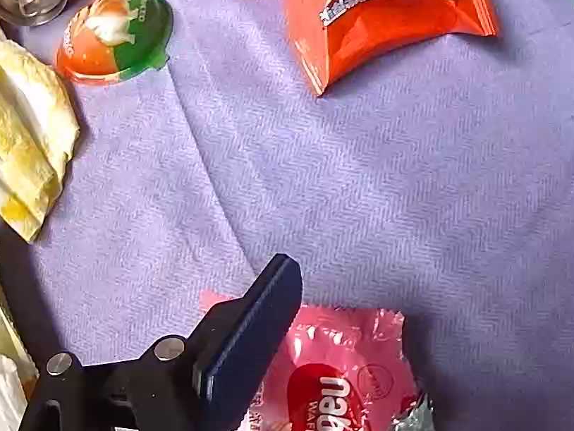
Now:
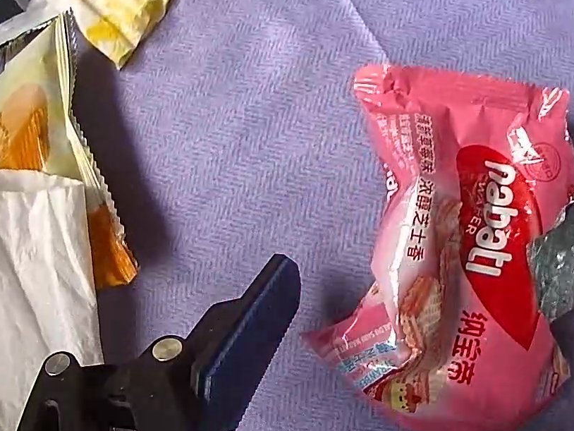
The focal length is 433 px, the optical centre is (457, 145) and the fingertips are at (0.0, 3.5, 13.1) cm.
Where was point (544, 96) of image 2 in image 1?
[376, 321]
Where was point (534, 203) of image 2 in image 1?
[366, 416]
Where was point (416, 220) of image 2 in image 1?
out of view
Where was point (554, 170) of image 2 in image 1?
[386, 388]
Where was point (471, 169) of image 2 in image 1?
[303, 391]
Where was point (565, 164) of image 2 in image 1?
[398, 381]
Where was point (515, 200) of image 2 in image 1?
[349, 412]
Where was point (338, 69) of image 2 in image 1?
[202, 265]
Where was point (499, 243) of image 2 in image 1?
out of view
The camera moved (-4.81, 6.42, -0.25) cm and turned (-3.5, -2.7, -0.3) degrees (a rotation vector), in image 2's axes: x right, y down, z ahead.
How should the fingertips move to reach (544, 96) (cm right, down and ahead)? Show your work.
Same point in image 1: (376, 321)
Lens distortion: noticeable, but triangulation still works here
Without the rotation = (376, 321) rotated by (3.5, 2.7, 0.3) degrees = (398, 289)
Parallax in y = 289 - 96 = 193 px
Pixels from centre = 289 - 145 = 144 px
Depth = (focal length * move down - pixels from centre * move ahead) / parallax = (433 * 6.42 - 144 * (-0.25)) / 193 = (2779.86 - (-36)) / 193 = 2815.86 / 193 = 14.6 cm
Right of the camera = (x - centre x) * depth / focal length = (544 - 457) * 14.6 / 433 = 2.9 cm
Down from the camera = (y - centre y) * depth / focal length = (96 - 145) * 14.6 / 433 = -1.7 cm
Offset = (right, down, depth) - fingertips = (2.9, -1.7, 14.6) - (0.0, 3.5, 13.1) = (2.9, -5.2, 1.5) cm
Would closing now pinch that exact spot? no
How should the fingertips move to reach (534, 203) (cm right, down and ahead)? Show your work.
Same point in image 1: (366, 416)
Lens distortion: too large to triangulate
Estimated depth ≈ 12.9 cm
Right of the camera = (x - centre x) * depth / focal length = (534 - 457) * 12.9 / 433 = 2.3 cm
Down from the camera = (y - centre y) * depth / focal length = (203 - 145) * 12.9 / 433 = 1.7 cm
Offset = (right, down, depth) - fingertips = (2.3, 1.7, 12.9) - (0.0, 3.5, 13.1) = (2.3, -1.8, -0.2) cm
Would closing now pinch that exact spot? maybe
